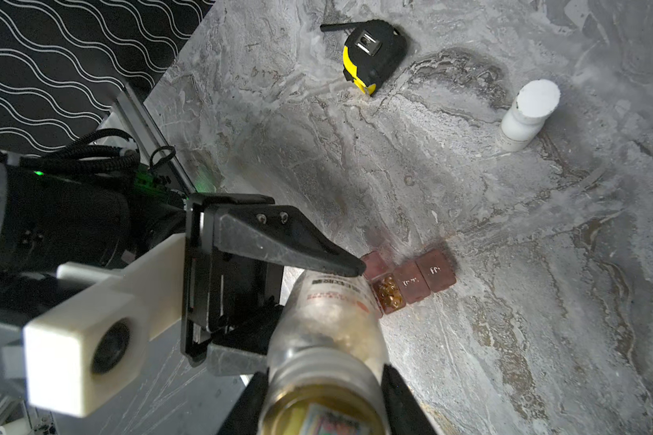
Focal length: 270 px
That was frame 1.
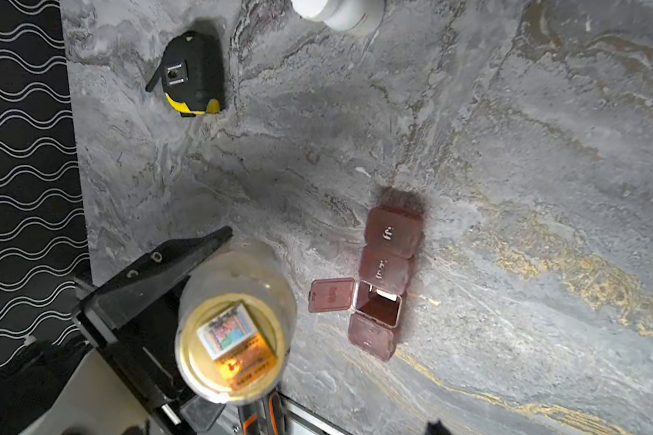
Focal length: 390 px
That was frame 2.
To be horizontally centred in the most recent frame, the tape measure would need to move right.
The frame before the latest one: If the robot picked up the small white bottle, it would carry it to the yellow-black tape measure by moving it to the left in the frame.
